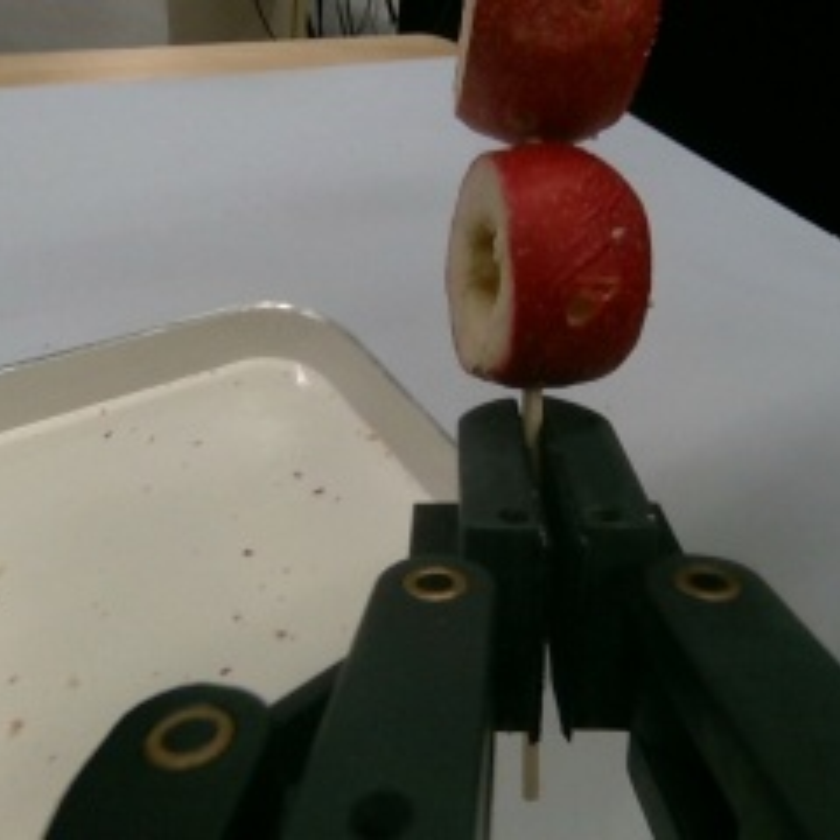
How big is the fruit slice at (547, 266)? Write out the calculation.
Physical size ~ 2.7 cm
Opposite edges: (547, 145), (547, 383)
Apparent size = 383 - 145 = 238 px
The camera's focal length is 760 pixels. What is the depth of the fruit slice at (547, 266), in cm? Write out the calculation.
Depth = focal length * physical size / apparent size = 760 * 2.7 / 238 = 8.6 cm
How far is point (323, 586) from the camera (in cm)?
20.2
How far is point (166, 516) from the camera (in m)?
0.208
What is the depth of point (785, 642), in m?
0.062
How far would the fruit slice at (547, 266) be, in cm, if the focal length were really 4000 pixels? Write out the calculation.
Depth = focal length * physical size / apparent size = 4000 * 2.7 / 238 = 45.4 cm
